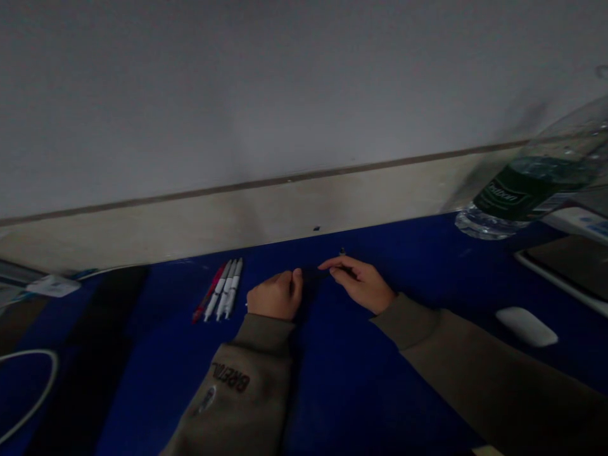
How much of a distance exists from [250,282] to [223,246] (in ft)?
0.42

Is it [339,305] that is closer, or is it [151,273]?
[339,305]

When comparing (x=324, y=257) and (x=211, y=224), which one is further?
(x=324, y=257)

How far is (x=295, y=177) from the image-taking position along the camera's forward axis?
0.33 meters

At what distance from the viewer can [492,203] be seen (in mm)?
363

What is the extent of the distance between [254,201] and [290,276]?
0.576ft

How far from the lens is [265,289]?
0.30m

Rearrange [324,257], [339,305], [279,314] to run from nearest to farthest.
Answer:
[279,314], [339,305], [324,257]

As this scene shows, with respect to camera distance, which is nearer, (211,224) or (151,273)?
(211,224)

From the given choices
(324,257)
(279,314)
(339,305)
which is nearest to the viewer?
(279,314)

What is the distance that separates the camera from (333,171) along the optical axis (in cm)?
33.6

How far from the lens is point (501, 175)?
348 millimetres

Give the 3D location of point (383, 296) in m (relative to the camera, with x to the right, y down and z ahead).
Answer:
(0.112, 0.128, 0.289)

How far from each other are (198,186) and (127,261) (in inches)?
12.01

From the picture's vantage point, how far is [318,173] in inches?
13.05

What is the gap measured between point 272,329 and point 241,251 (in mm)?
232

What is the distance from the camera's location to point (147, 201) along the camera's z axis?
1.035 ft

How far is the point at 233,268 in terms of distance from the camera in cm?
40.4

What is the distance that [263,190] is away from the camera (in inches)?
13.14

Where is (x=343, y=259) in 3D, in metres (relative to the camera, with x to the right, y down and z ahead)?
(0.064, 0.068, 0.333)

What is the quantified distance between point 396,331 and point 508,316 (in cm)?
17.4

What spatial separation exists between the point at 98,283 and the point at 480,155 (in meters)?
0.80

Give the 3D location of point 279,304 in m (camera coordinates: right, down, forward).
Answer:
(-0.035, 0.143, 0.286)
